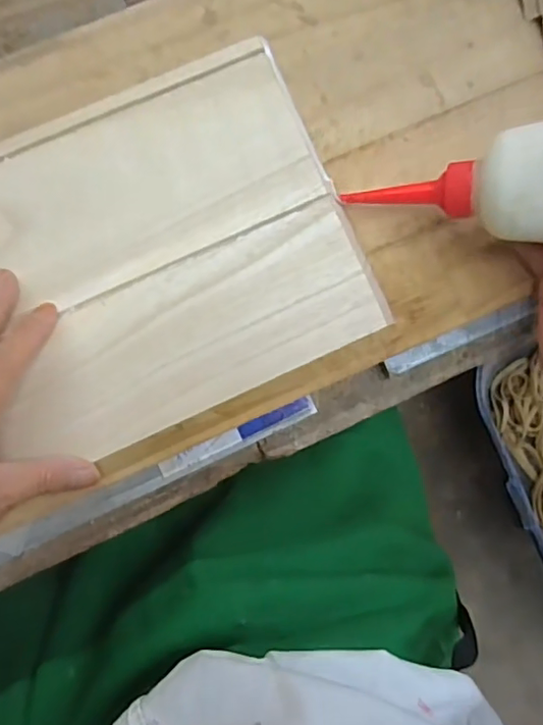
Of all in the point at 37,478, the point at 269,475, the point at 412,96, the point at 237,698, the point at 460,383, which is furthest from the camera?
the point at 460,383

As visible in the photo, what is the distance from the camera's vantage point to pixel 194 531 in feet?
1.382

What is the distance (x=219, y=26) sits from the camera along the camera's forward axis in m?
0.383

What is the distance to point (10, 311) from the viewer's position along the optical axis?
33.7 cm

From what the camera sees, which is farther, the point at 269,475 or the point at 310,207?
the point at 269,475

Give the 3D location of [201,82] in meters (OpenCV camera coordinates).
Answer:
(-0.041, -0.163, 0.370)

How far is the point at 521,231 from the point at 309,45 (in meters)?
0.182

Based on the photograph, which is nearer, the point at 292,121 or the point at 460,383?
the point at 292,121

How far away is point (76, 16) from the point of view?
385 millimetres

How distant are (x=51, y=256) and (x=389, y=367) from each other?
0.213m

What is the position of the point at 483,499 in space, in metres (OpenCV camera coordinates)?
(0.385, 0.252, 1.040)

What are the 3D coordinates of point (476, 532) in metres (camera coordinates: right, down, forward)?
(0.375, 0.316, 1.043)

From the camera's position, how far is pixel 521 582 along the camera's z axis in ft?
3.342

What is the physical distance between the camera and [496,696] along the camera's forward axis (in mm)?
1032

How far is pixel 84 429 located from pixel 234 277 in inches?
4.90

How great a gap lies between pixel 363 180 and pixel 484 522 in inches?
33.36

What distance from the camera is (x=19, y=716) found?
0.390m

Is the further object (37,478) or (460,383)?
(460,383)

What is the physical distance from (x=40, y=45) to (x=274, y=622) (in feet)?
1.277

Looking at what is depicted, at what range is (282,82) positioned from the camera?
37.5cm

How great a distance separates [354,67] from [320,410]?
213 millimetres

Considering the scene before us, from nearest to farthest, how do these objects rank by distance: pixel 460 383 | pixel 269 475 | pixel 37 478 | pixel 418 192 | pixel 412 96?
1. pixel 37 478
2. pixel 418 192
3. pixel 412 96
4. pixel 269 475
5. pixel 460 383

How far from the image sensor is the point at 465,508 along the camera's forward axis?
104.5 centimetres
